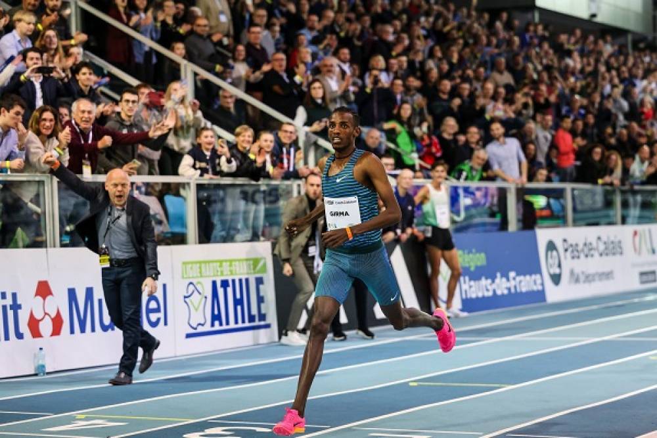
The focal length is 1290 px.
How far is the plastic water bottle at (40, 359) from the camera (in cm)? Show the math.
Edge pixels: (39, 347), (40, 375)
Actual size ≈ 30.1 cm
Size in the image = sqrt((40 - 39)^2 + (375 - 347)^2) = 28 px
Distance from the camera = focal length * actual size / size in the image = 1290 * 30.1 / 28 = 1386.8 cm
